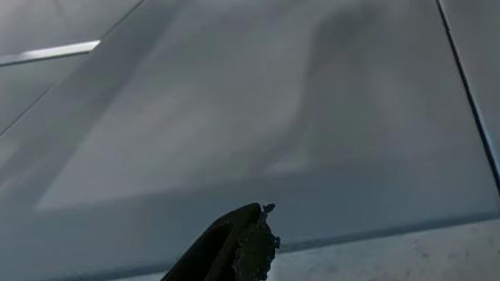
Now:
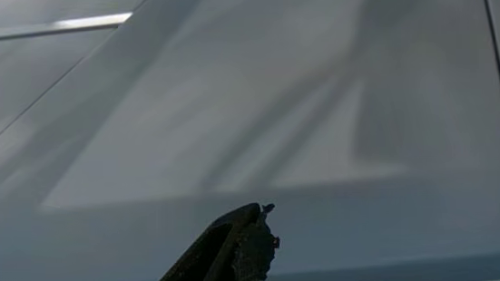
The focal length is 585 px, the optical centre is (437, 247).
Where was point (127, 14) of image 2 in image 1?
[95, 42]
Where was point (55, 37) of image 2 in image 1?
[25, 66]
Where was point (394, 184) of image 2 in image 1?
[370, 167]
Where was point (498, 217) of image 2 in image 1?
[468, 185]
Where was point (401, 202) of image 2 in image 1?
[378, 180]
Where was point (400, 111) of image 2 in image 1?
[369, 108]
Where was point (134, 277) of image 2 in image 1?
[135, 260]
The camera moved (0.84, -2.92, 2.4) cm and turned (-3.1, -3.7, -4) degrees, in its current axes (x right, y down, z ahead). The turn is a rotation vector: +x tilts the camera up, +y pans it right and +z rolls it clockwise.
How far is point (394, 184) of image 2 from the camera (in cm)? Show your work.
Same point in image 1: (370, 167)
Lens distortion: small
With the camera's turn undone = (370, 167) rotated by (3.1, 3.7, 4) degrees = (414, 132)
Shift in y = 132 - 184 = -52 px
Pixels from centre = 132 - 247 = -115 px
Depth = (focal length × move down - pixels from centre × move ahead) / shift = (585 × (-2.92) - (-115) × 2.4) / (-52) = (-1708.2 - (-276)) / (-52) = -1432.2 / (-52) = 27.5 cm
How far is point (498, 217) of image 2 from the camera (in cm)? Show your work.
Same point in image 1: (468, 185)
Lens distortion: small
With the camera's turn undone = (468, 185) rotated by (3.1, 3.7, 4) degrees = (512, 156)
Shift in y = 156 - 217 = -61 px
Pixels from centre = 156 - 247 = -91 px
Depth = (focal length × move down - pixels from centre × move ahead) / shift = (585 × (-2.92) - (-91) × 2.4) / (-61) = (-1708.2 - (-218.4)) / (-61) = -1489.8 / (-61) = 24.4 cm
